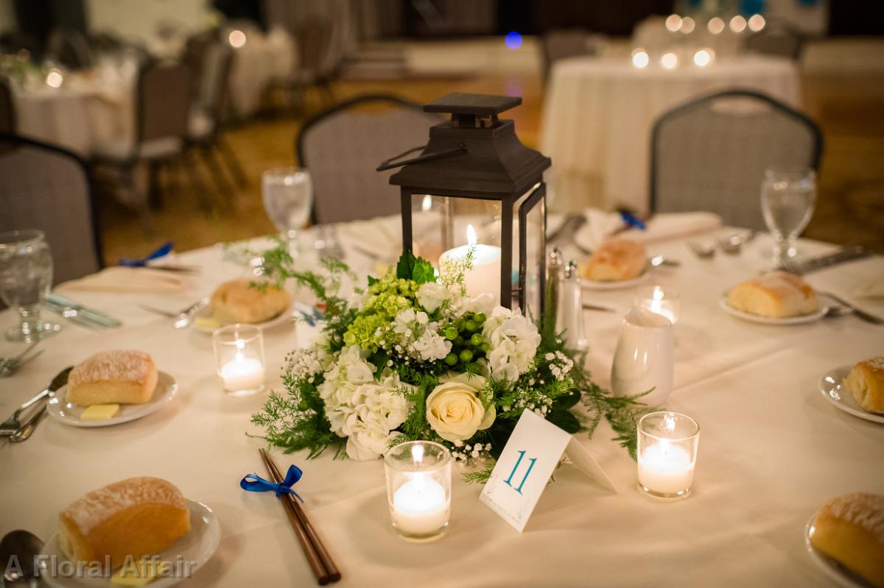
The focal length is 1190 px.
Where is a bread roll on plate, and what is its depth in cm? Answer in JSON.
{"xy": [124, 521], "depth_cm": 108.7}
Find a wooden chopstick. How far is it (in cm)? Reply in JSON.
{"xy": [304, 531], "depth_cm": 113.9}
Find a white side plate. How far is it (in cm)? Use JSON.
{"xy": [124, 410], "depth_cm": 136.7}
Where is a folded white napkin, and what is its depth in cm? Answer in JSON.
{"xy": [650, 235], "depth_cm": 192.2}
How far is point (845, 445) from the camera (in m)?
1.27
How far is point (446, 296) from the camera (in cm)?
122.4
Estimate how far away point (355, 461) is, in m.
1.26
